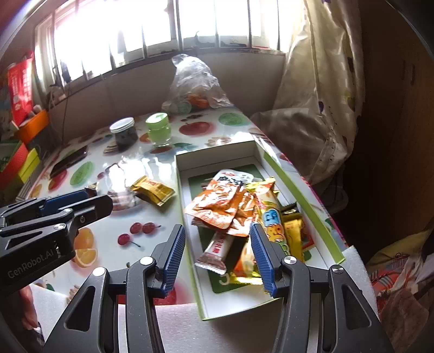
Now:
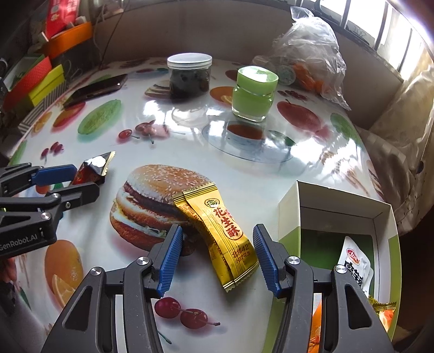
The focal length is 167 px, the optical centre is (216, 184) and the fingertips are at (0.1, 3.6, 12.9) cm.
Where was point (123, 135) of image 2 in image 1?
[100, 175]
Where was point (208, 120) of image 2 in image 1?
[141, 154]
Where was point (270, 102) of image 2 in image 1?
[167, 129]
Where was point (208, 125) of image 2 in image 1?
[141, 155]
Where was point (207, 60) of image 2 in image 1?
[131, 121]
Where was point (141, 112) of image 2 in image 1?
[105, 163]
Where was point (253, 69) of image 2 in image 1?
[154, 116]
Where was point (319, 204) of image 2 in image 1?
[199, 162]
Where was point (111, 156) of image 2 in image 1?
[98, 183]
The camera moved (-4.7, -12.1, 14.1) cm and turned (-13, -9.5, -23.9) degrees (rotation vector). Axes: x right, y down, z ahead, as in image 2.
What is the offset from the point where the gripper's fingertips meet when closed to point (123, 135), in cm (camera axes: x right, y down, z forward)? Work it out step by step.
Match in image 1: (100, 175)
Lens distortion: too large to triangulate
Estimated depth ~ 18.0 cm
Right of the camera ~ -11.6 cm
Down from the camera ~ -6.1 cm
Offset = (right, down, depth) - fingertips = (-11.6, -6.1, 18.0) - (0.1, 3.6, 12.9) = (-11.7, -9.7, 5.1) cm
Between the fingers? no
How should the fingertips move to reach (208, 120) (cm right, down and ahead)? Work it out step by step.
Match in image 1: (141, 154)
Lens distortion: too large to triangulate
Estimated depth ~ 20.2 cm
Right of the camera ~ -1.0 cm
Down from the camera ~ -8.2 cm
Offset = (right, down, depth) - fingertips = (-1.0, -8.2, 20.2) - (0.1, 3.6, 12.9) = (-1.1, -11.8, 7.3) cm
Between the fingers? no
